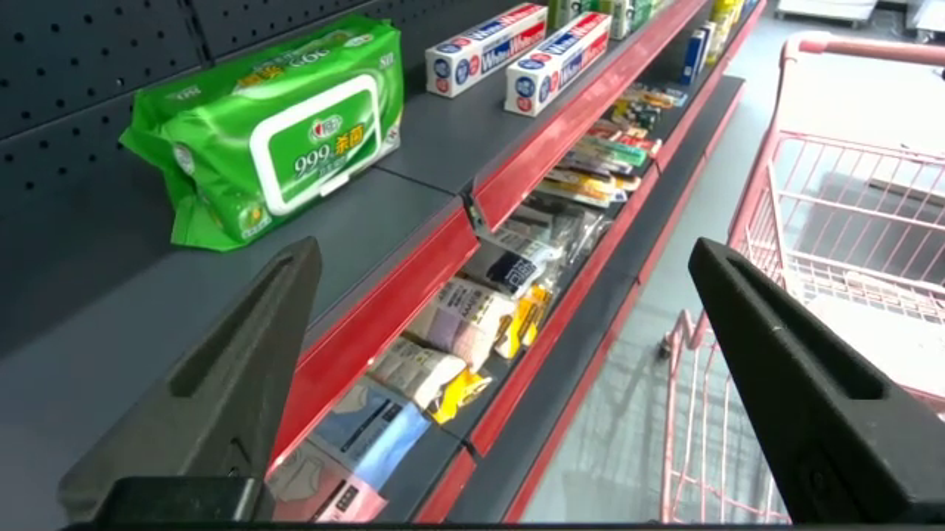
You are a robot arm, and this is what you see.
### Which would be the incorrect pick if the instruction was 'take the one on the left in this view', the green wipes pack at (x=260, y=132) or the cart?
the cart

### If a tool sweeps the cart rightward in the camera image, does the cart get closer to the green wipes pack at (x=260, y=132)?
no

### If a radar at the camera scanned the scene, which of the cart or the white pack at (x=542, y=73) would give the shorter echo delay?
the white pack

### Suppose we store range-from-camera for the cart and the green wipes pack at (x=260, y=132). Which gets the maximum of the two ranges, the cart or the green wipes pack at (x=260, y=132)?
the cart

